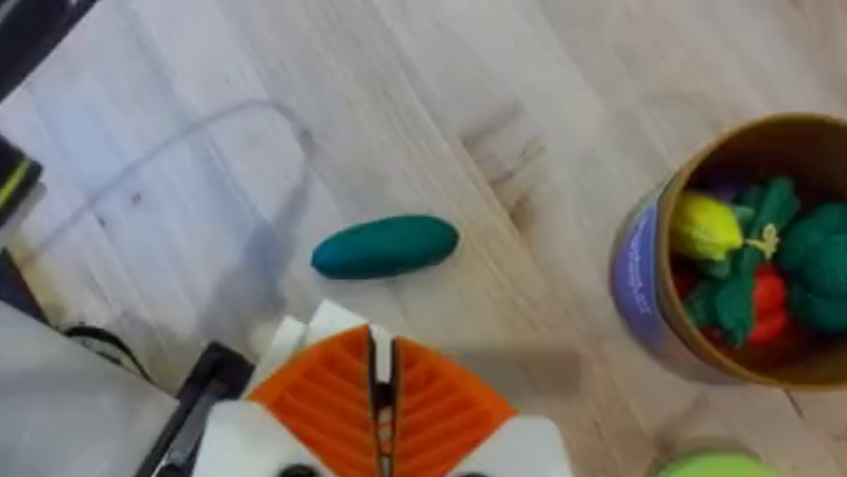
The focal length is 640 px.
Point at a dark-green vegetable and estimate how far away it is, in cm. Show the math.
Pixel: (386, 245)
Edge pixels: (313, 265), (456, 230)
Size in the image = √((456 - 313)² + (265 - 230)²) = 147 px
Real size ≈ 8.9 cm
Depth = focal length · real size / size in the image = 640 · 8.9 / 147 = 38.7 cm
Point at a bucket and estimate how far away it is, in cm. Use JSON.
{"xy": [648, 276], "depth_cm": 33.1}
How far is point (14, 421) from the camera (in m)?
0.167
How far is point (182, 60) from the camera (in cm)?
42.2
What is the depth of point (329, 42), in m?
0.422
